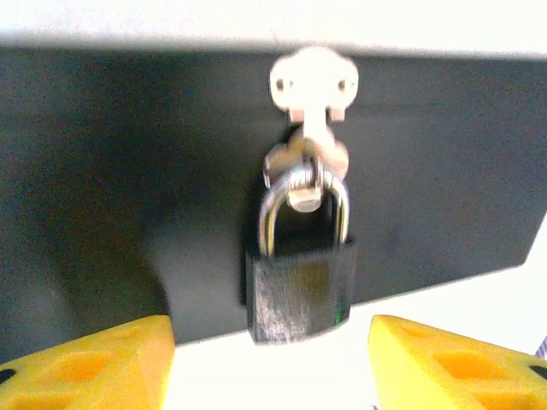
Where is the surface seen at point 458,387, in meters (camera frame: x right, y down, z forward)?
(0.033, 0.031, 0.057)

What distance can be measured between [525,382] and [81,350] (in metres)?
0.086

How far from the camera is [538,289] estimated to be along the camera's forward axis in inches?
18.65

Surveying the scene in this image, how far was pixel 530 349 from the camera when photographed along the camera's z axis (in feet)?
1.746

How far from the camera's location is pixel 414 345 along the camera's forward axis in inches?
2.79

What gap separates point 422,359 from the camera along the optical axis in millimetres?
66

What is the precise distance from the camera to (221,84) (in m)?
0.078

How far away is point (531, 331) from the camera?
51.5 centimetres

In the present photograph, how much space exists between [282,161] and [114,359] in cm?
5.8

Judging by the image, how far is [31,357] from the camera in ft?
0.222

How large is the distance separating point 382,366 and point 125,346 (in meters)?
0.062

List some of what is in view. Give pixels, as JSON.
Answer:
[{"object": "pale metal hasp", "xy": [312, 85]}]

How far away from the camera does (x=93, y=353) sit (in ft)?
0.230

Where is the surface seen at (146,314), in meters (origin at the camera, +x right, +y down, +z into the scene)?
(-0.035, 0.032, 0.097)
